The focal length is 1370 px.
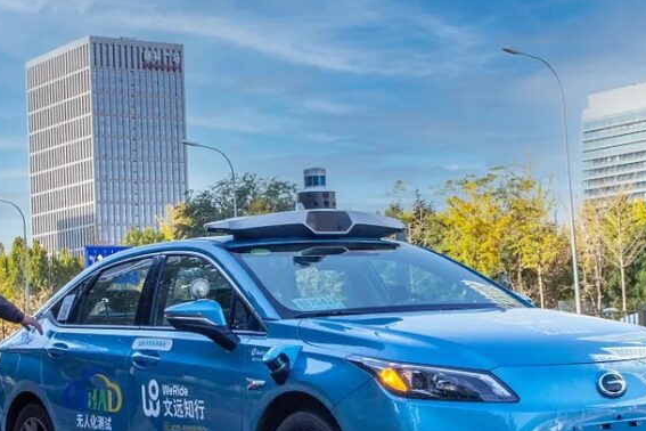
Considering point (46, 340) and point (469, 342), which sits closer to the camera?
point (469, 342)

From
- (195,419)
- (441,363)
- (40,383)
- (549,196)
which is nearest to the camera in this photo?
(441,363)

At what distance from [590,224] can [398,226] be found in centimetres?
6683

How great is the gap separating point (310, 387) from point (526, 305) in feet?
5.65

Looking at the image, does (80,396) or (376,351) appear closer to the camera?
(376,351)

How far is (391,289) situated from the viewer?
279 inches

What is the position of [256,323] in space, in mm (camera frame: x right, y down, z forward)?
(-325, 530, 6734)

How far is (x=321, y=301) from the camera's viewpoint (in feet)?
22.4

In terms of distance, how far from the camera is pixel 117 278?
8.18 metres

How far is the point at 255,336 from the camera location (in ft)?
21.9

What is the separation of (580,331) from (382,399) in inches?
42.6

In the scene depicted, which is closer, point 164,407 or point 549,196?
point 164,407

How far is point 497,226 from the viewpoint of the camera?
6012cm

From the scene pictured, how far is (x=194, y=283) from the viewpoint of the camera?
7288mm

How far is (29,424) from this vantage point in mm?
8518

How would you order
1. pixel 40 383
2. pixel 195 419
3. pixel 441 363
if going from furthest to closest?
pixel 40 383, pixel 195 419, pixel 441 363

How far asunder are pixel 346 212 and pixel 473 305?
1038 millimetres

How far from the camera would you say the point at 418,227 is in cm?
7773

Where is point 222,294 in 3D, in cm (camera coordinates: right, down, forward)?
(-52, 41, 710)

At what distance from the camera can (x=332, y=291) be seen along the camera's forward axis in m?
6.93

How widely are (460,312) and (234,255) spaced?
4.22 ft

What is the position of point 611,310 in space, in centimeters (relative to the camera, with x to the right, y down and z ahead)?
(950, 314, 4517)

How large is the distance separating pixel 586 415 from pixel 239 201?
55700 mm
